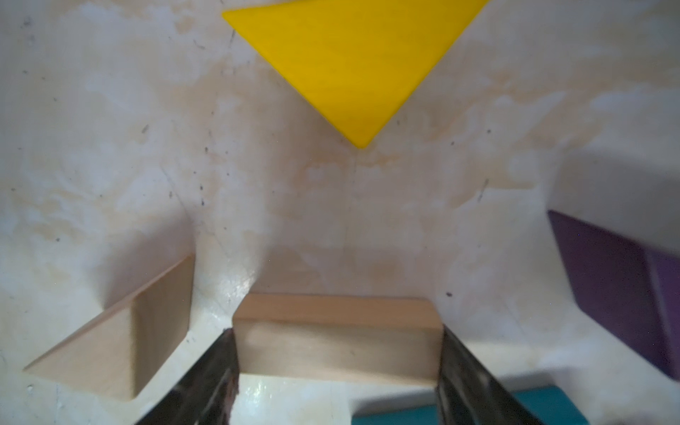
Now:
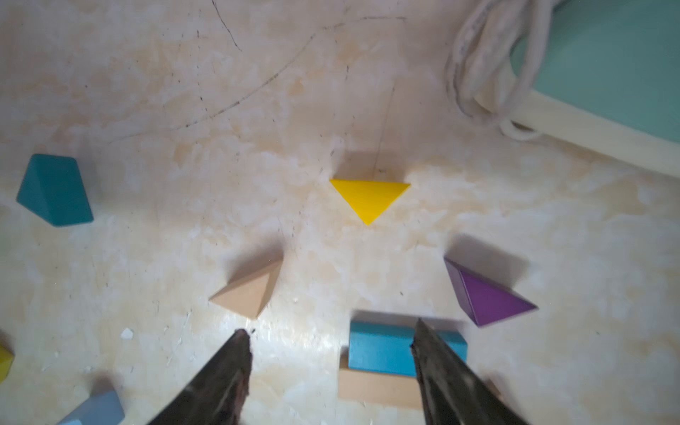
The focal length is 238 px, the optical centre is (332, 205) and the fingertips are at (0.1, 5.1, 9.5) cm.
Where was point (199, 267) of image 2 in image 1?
[43, 286]
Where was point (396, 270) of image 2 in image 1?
[436, 248]
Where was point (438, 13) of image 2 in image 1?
out of view
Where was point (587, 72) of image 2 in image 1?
out of view
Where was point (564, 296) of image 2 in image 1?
out of view
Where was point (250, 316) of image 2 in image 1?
[118, 395]
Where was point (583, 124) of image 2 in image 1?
out of view
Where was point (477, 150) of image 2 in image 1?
out of view
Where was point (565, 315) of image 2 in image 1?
out of view
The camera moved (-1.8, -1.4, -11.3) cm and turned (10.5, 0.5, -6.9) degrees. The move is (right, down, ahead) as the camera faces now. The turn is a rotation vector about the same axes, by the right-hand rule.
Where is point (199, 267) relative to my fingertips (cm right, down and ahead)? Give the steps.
Same point in image 1: (43, 286)
Lens distortion: small
Corrected for the turn = (43, 286) rotated by (-10.5, -0.5, 6.9) degrees = (6, 300)
Shift in x = 6 − 199 = -193 px
Pixels from centre = 6 − 332 = -326 px
Depth = (focal length × move right − pixels from centre × move ahead) ÷ shift = (238 × (-1.8) − (-326) × (-11.3)) ÷ (-193) = (-428.4 − 3683.8) ÷ (-193) = -4112.2 ÷ (-193) = 21.3 cm
Right of the camera ≈ -11.9 cm
Down from the camera ≈ 5.2 cm
Offset = (right, down, depth) − fingertips = (-11.9, 5.2, 21.3) − (0.1, 5.1, 9.5) = (-12.0, 0.1, 11.8) cm
Between the fingers? no
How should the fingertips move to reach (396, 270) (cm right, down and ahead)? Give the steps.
Same point in image 1: (436, 248)
Lens distortion: small, but non-square pixels can throw off triangulation
Estimated depth ≈ 19.9 cm
Right of the camera ≈ 5.3 cm
Down from the camera ≈ 5.0 cm
Offset = (right, down, depth) − fingertips = (5.3, 5.0, 19.9) − (0.1, 5.1, 9.5) = (5.2, -0.1, 10.4) cm
Between the fingers? no
